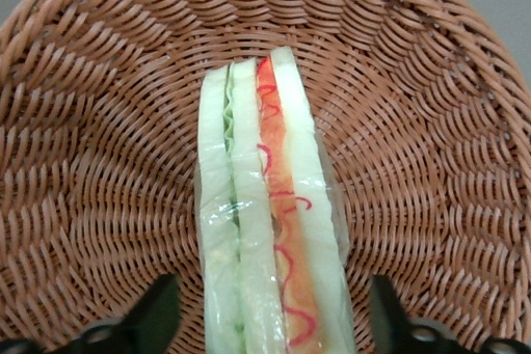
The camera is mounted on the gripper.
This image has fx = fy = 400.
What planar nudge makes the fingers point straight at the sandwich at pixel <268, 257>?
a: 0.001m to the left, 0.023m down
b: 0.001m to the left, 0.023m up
b
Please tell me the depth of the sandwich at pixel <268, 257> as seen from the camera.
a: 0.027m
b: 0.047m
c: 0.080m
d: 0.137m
d
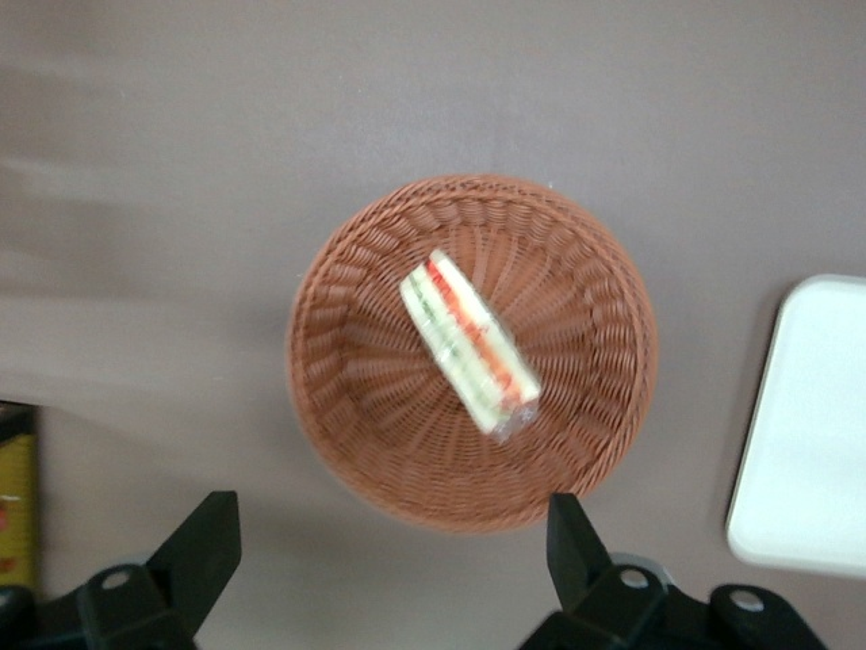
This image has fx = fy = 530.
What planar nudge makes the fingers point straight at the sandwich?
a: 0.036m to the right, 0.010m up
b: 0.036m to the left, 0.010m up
a
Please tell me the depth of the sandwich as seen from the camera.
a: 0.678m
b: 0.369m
b
